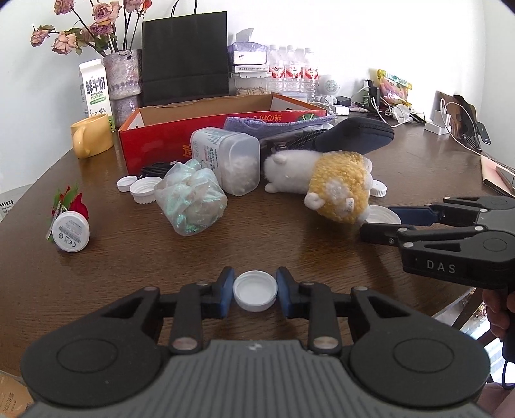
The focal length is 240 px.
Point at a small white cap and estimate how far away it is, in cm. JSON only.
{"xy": [254, 289], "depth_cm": 13.7}
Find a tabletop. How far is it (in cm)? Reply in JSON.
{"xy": [289, 250], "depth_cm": 19.7}
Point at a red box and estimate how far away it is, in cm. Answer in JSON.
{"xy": [166, 138], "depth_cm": 30.5}
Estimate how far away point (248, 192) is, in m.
0.271
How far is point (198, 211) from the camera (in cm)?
19.7
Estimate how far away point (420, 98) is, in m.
0.862
